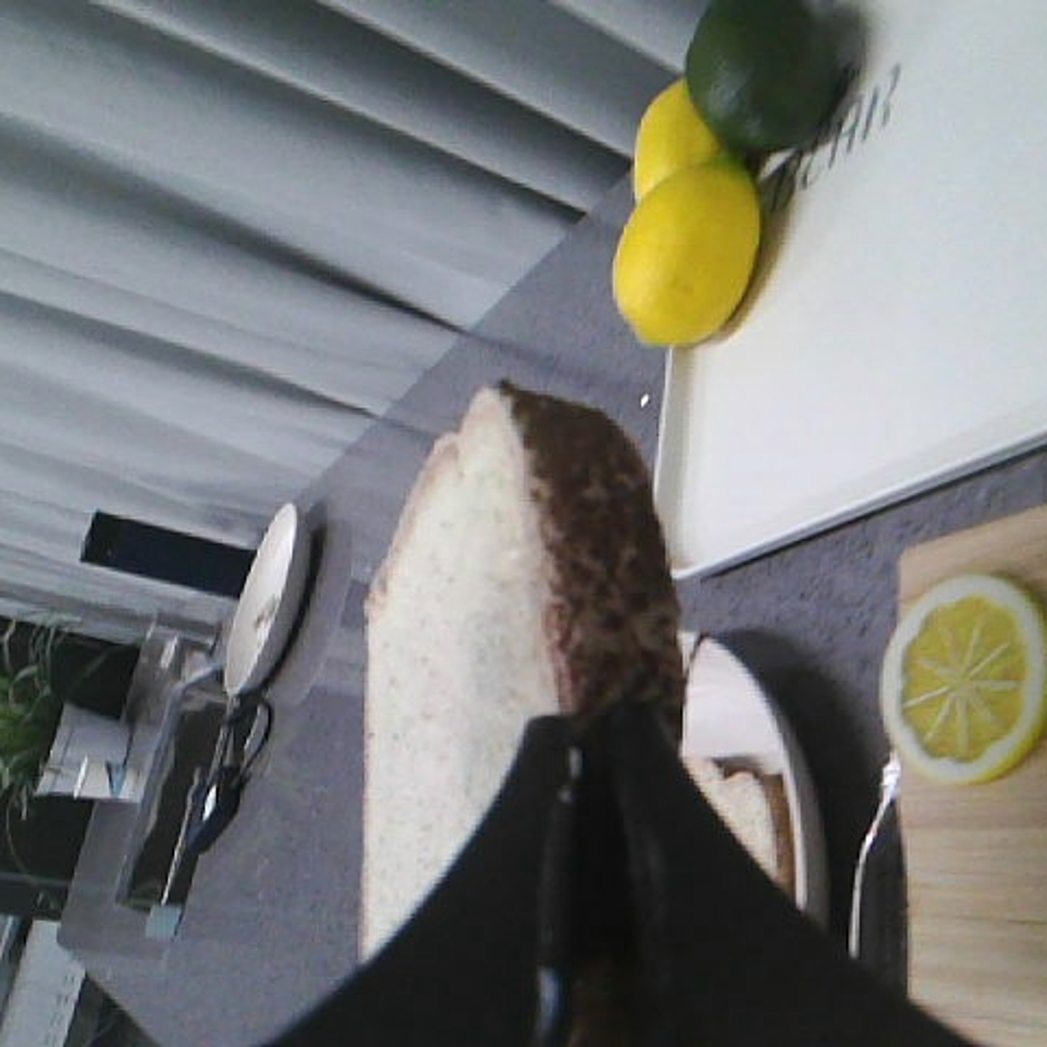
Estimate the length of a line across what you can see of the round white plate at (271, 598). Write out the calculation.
Real span ≈ 19.5 cm
Opposite edges: (237, 694), (300, 519)
Span in pixels = sqrt((300 - 237)^2 + (694 - 519)^2) = 186 px
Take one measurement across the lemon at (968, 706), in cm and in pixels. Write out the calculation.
Real span ≈ 5.5 cm
Opposite edges: (968, 576), (968, 781)
Span in pixels = 781 - 576 = 205 px
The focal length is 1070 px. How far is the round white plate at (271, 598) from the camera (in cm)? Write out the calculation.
Distance from the camera = focal length * real span / span in pixels = 1070 * 19.5 / 186 = 112.2 cm
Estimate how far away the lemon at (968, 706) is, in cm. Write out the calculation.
Distance from the camera = focal length * real span / span in pixels = 1070 * 5.5 / 205 = 28.7 cm
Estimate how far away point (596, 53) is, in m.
0.649
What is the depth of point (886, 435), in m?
0.376
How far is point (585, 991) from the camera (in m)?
0.097
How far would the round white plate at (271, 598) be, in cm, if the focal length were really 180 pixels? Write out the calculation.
Distance from the camera = focal length * real span / span in pixels = 180 * 19.5 / 186 = 18.9 cm
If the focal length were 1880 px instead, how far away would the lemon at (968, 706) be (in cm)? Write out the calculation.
Distance from the camera = focal length * real span / span in pixels = 1880 * 5.5 / 205 = 50.4 cm
